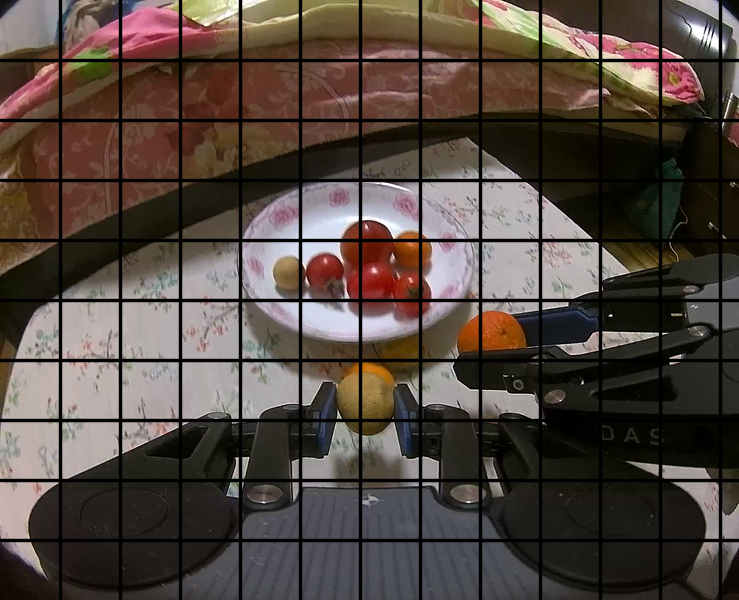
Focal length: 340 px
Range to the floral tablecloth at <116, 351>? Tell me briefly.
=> Depth: 223 millimetres.
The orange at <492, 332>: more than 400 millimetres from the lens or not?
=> nope
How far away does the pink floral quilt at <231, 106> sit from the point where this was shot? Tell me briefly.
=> I'd estimate 258 millimetres.
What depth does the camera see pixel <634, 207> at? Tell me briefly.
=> That's 887 millimetres.
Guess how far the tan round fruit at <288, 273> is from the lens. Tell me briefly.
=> Maybe 249 millimetres.
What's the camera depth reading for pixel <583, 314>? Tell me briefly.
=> It's about 143 millimetres away.
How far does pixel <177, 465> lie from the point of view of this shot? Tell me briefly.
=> Roughly 64 millimetres.
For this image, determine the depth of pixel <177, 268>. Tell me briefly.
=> Its depth is about 284 millimetres.
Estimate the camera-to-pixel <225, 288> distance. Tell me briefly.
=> About 272 millimetres from the camera.
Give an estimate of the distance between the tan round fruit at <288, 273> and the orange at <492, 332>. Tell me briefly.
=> Somewhere around 155 millimetres.
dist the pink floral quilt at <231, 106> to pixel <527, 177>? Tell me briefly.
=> Roughly 470 millimetres.
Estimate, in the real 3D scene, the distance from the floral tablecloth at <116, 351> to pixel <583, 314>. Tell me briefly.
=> It comes to 318 millimetres.
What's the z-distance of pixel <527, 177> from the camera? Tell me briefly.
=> Its depth is about 510 millimetres.
